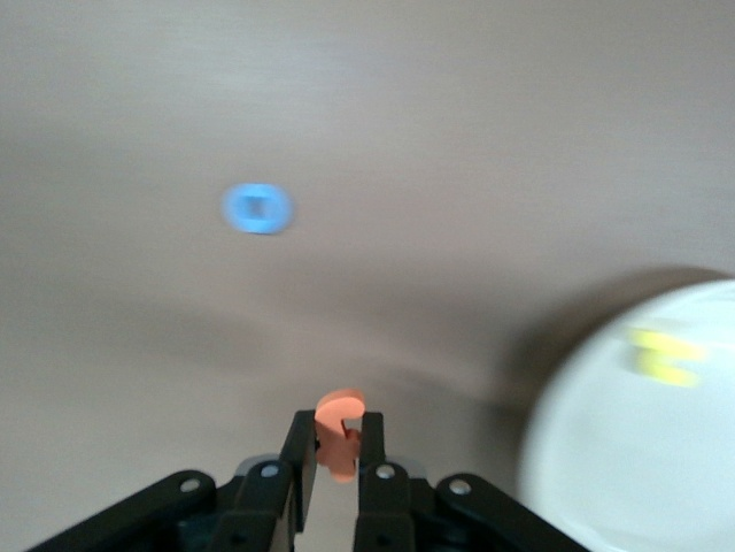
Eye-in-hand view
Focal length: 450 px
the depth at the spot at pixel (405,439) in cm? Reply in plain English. It's 25.0 cm away.
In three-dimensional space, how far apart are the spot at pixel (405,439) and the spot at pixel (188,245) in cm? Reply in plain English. Around 15.9 cm, point to point.
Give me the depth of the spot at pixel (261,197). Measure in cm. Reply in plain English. The spot at pixel (261,197) sits about 21.8 cm away.
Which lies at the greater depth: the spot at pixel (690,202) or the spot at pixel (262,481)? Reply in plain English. That would be the spot at pixel (690,202).
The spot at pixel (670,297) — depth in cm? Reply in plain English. Around 20.8 cm.
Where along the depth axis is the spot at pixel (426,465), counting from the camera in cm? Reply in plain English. Estimated at 25.3 cm.
